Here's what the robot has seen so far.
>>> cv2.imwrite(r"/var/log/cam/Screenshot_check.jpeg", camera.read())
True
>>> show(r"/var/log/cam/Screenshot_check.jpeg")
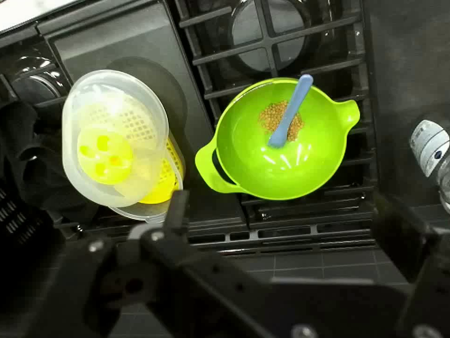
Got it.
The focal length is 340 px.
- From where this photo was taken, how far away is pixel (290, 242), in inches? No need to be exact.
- 28 in
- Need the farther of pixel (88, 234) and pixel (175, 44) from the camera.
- pixel (88, 234)
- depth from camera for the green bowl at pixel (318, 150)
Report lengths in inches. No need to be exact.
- 21 in
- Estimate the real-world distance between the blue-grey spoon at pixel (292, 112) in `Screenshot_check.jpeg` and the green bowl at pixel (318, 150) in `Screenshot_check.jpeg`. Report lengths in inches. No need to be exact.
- 3 in
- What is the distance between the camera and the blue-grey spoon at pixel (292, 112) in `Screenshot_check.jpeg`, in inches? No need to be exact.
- 19 in
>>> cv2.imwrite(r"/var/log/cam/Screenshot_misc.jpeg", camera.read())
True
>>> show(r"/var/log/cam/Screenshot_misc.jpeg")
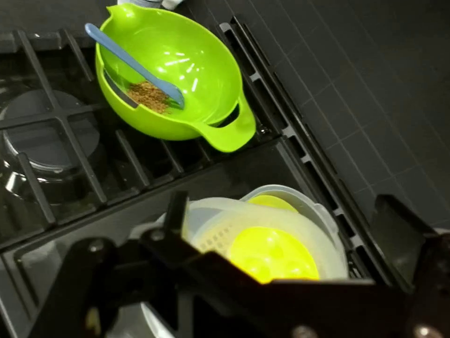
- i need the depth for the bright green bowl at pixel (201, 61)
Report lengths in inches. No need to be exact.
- 19 in
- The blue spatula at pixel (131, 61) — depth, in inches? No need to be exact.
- 16 in
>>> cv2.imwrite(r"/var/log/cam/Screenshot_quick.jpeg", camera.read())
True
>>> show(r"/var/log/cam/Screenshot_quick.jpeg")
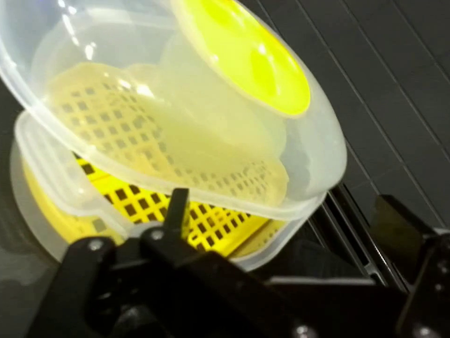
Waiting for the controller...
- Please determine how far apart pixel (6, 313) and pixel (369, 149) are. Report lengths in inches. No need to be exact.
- 18 in
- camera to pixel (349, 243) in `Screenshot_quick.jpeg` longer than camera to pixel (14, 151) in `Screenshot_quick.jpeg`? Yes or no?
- yes
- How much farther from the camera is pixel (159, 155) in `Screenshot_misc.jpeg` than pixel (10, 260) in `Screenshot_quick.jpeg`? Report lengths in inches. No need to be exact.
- 12 in
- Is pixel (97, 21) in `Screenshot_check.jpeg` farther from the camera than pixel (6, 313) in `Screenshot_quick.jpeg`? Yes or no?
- yes
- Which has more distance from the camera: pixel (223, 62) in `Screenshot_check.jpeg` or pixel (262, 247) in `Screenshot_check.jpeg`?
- pixel (262, 247) in `Screenshot_check.jpeg`
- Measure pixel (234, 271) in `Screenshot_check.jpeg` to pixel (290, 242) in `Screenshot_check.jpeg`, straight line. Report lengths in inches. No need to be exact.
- 25 in
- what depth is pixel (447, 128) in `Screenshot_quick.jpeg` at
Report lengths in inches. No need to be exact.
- 17 in
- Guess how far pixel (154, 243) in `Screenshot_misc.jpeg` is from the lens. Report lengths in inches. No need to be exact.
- 4 in
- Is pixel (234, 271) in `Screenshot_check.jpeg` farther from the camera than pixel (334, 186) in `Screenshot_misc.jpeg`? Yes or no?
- no
